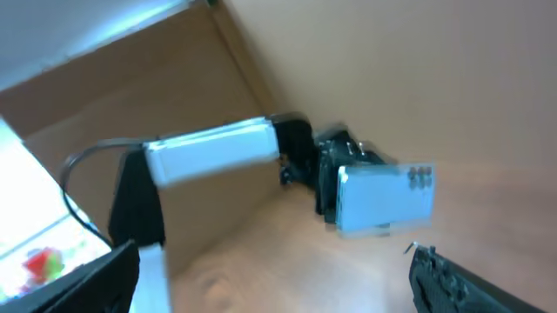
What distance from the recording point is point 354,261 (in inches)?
23.81

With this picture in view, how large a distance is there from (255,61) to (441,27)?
0.659 meters

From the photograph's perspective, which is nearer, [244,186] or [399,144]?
[399,144]

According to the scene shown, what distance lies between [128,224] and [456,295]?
1.168ft

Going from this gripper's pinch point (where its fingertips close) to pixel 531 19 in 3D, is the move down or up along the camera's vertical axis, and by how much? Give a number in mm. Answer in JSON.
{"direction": "up", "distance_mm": 254}

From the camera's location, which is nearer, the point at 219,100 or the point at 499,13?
the point at 499,13

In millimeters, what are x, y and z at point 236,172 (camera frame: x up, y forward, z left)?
(-59, 1002, 140)

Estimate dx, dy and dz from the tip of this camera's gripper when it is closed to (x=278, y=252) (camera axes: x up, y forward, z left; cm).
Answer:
(-23.0, 67.5, -0.6)

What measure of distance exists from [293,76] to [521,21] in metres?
0.648

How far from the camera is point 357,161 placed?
0.337 meters

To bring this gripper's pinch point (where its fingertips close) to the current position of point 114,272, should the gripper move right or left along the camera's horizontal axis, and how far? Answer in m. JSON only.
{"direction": "left", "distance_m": 0.046}

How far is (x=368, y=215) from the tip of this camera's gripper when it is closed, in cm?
24.1

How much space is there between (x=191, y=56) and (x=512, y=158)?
35.67 inches

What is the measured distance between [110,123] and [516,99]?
3.246 feet

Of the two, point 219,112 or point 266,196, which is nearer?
point 219,112

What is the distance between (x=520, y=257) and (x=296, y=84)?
78.4cm

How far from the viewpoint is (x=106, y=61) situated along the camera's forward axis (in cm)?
80.6

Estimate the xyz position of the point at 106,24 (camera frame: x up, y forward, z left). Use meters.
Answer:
(0.453, 0.965, 0.584)

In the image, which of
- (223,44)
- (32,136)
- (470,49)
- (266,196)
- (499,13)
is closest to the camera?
(499,13)

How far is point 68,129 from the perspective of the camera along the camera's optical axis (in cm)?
78.0

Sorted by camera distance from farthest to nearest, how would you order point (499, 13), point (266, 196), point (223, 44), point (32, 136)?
1. point (266, 196)
2. point (223, 44)
3. point (32, 136)
4. point (499, 13)

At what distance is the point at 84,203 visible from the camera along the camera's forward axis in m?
0.808

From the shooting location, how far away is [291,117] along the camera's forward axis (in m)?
0.434

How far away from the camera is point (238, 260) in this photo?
834 mm

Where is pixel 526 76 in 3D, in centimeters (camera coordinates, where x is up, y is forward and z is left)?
(14.3, 50.0, -44.9)

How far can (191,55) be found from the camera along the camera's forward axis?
91.0cm

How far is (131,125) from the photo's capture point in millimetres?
849
